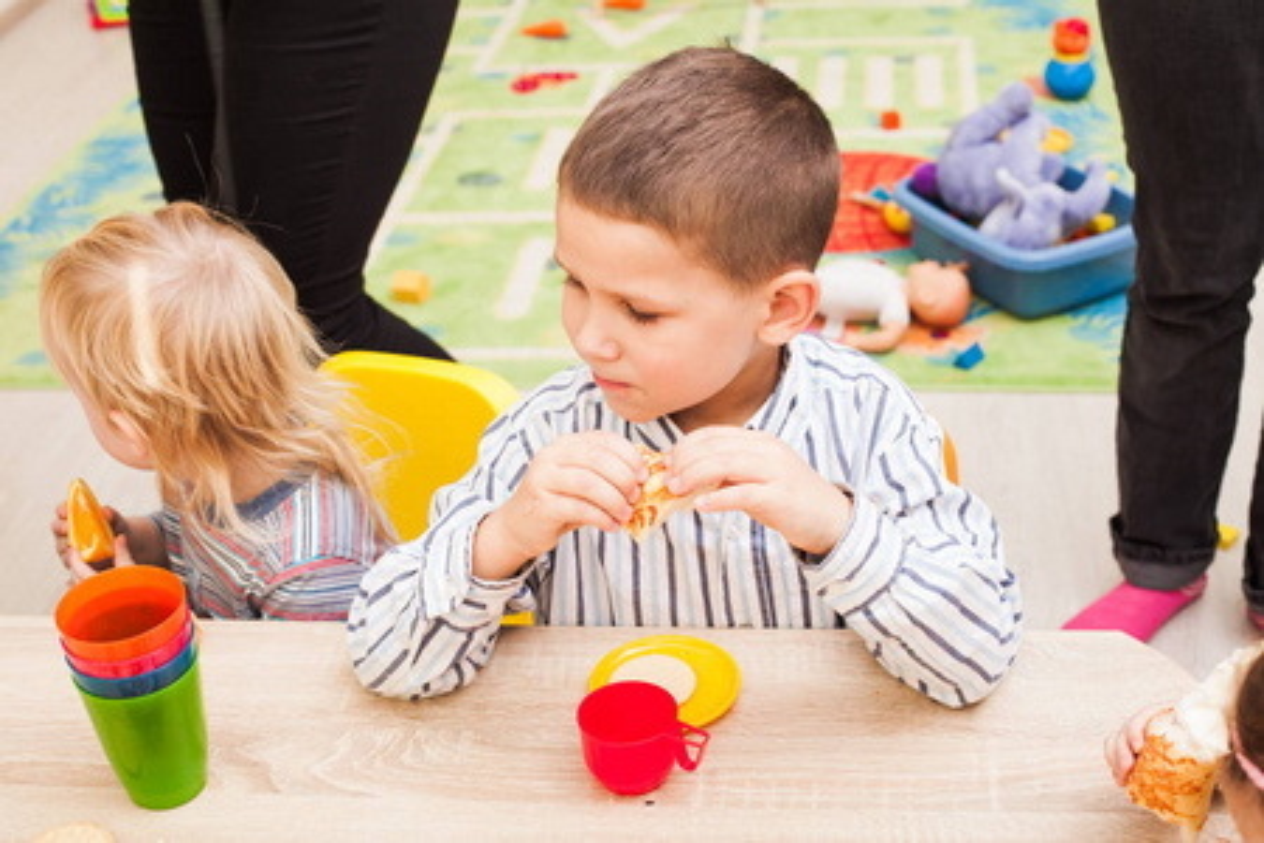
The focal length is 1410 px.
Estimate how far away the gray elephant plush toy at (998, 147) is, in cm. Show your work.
Opposite edges: (936, 182), (1050, 123)
True size ≈ 24.8 cm
Size in the image = √((1050 - 936)² + (182 - 123)²) = 128 px
Distance = focal length · true size / size in the image = 1410 · 24.8 / 128 = 273.2 cm
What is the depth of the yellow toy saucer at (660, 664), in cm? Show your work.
Opposite edges: (602, 657), (736, 702)
True size ≈ 9.7 cm
Size in the image = √((736 - 602)² + (702 - 657)²) = 141 px
Distance = focal length · true size / size in the image = 1410 · 9.7 / 141 = 97.0 cm
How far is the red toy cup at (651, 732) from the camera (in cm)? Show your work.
Opposite edges: (579, 738), (709, 738)
True size ≈ 8.1 cm
Size in the image = 709 - 579 = 130 px
Distance = focal length · true size / size in the image = 1410 · 8.1 / 130 = 87.9 cm
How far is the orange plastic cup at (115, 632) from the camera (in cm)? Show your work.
Opposite edges: (54, 614), (190, 614)
True size ≈ 8.5 cm
Size in the image = 190 - 54 = 136 px
Distance = focal length · true size / size in the image = 1410 · 8.5 / 136 = 88.1 cm
